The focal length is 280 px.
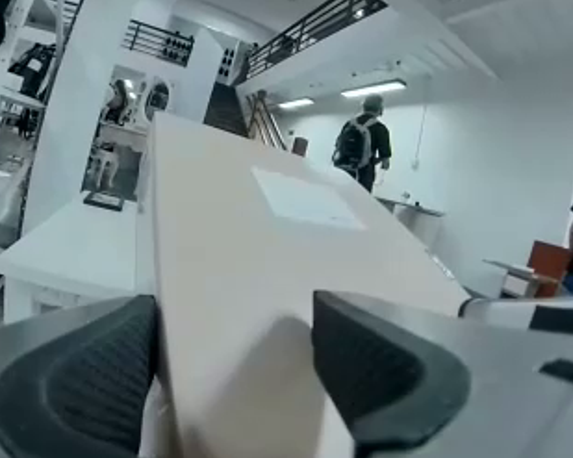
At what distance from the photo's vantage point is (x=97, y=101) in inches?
43.18

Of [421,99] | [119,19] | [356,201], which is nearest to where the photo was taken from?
[356,201]

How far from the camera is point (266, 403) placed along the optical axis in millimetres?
86

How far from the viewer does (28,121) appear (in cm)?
105.9

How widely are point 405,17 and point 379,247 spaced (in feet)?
10.752

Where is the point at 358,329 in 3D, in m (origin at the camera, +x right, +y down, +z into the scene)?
(0.021, 0.029, 0.083)

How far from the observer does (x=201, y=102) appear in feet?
10.401

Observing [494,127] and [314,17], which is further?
[314,17]

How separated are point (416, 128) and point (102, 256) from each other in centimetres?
403.5

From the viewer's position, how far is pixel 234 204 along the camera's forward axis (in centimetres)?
13.2

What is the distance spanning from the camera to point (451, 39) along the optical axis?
220.7 centimetres

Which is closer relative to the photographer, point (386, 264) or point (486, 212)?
point (386, 264)

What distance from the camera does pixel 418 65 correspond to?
327.8cm

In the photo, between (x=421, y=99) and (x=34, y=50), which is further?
(x=421, y=99)

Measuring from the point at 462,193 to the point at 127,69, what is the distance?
614.9cm

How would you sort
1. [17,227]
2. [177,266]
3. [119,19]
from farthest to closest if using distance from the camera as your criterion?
[17,227] > [119,19] > [177,266]

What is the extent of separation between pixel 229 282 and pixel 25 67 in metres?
1.531

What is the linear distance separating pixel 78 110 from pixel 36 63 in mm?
319

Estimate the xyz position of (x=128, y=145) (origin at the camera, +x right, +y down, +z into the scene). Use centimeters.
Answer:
(-192.3, -96.6, 296.6)

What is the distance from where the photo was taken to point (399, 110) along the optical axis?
3.803 m

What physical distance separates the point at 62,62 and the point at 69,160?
0.491 m

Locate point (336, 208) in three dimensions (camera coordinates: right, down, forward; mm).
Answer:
(31, -12, 174)

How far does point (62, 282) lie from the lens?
351 mm
